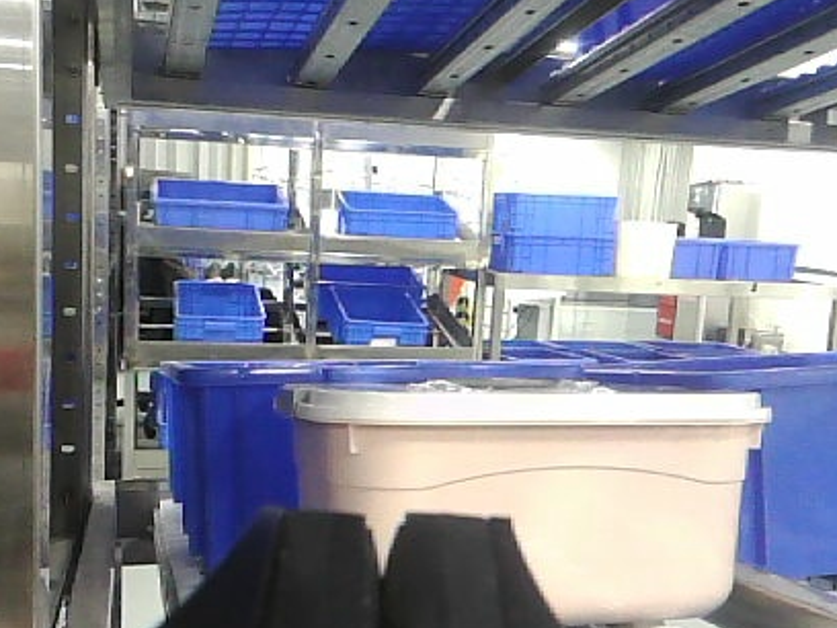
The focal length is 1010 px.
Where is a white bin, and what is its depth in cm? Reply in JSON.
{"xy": [569, 503], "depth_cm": 62.4}
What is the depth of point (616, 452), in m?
0.63
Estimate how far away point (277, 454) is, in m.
0.79
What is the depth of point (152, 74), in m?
1.06
